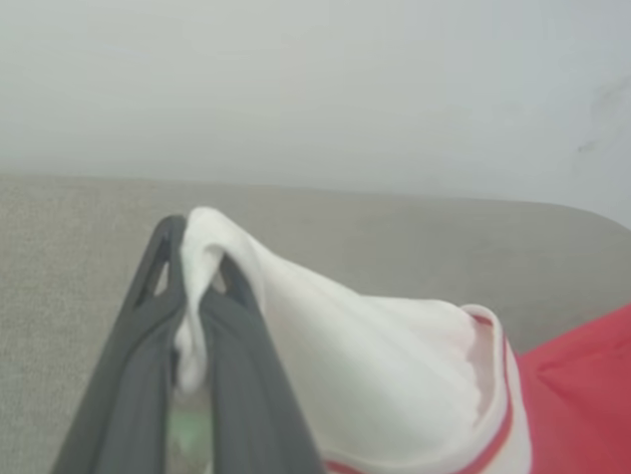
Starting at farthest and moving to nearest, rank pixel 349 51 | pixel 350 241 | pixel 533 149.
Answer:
pixel 533 149, pixel 349 51, pixel 350 241

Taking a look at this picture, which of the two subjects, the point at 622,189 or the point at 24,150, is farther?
the point at 622,189

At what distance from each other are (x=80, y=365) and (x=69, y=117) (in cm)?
37.0

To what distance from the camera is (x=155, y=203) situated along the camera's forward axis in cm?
40.7

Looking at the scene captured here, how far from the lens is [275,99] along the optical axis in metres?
0.61

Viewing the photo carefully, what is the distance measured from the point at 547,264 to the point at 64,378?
45.2cm

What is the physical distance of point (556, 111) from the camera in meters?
0.82

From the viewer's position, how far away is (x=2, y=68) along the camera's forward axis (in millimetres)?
461

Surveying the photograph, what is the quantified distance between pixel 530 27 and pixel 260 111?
1.255 ft

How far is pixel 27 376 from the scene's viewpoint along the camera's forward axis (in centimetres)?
24.1

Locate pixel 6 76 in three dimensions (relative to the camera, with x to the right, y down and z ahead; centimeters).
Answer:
(-32.9, -17.1, 46.7)

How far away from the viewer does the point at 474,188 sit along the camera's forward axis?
852 millimetres

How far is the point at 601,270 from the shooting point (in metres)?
0.55

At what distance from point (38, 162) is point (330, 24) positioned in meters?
0.39

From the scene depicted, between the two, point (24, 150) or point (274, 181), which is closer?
point (24, 150)

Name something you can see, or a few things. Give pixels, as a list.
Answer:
- white cloth [336,369]

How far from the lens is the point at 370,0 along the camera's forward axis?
0.58m

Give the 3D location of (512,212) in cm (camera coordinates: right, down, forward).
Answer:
(21.9, -3.0, 61.5)
